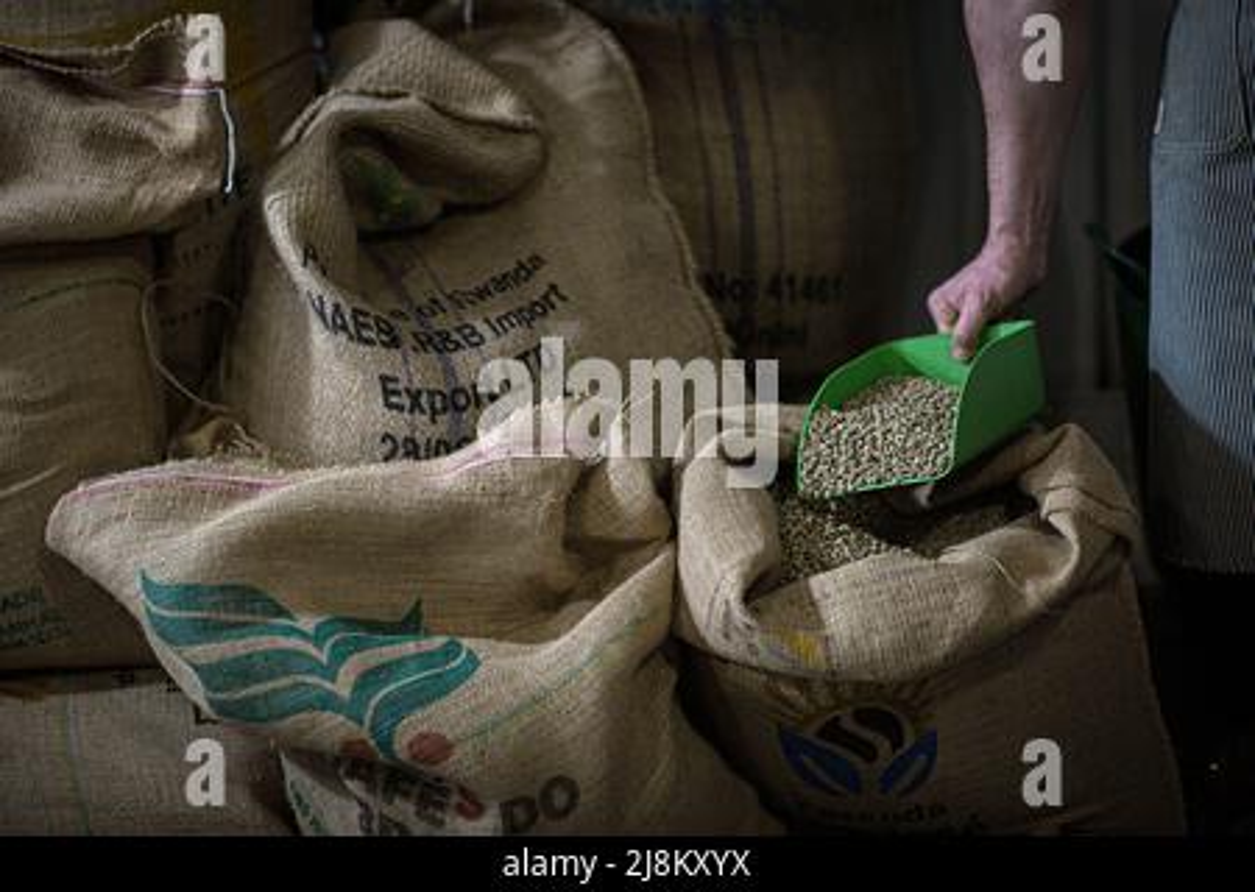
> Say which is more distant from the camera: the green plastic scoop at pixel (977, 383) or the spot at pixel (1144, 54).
The spot at pixel (1144, 54).
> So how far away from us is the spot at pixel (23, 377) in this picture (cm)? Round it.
~254 cm.
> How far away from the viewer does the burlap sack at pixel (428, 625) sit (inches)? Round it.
~94 in.
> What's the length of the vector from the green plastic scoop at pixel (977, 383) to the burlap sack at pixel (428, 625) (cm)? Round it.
~59 cm.
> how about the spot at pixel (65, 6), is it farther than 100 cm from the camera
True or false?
True.
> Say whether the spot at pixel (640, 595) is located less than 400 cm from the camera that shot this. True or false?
True.
